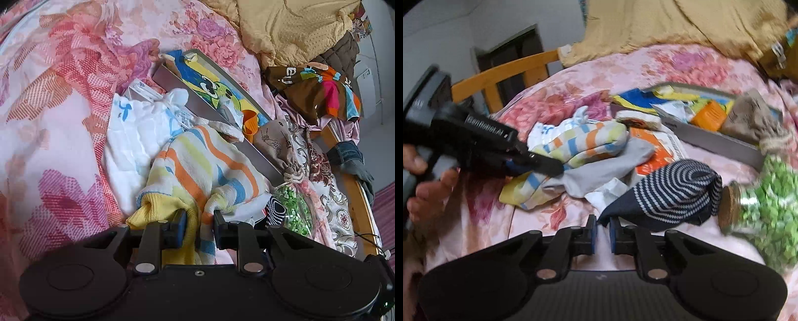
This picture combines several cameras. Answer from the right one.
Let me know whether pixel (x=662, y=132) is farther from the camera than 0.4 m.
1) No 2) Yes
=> 1
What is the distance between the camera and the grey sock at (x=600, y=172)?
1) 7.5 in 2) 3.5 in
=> 1
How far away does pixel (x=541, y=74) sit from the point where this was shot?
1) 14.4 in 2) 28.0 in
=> 2
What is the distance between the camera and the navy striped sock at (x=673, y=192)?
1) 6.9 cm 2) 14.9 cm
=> 2
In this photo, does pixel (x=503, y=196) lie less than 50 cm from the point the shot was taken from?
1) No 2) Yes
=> 2
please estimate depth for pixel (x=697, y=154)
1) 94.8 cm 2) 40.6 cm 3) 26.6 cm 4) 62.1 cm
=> 3
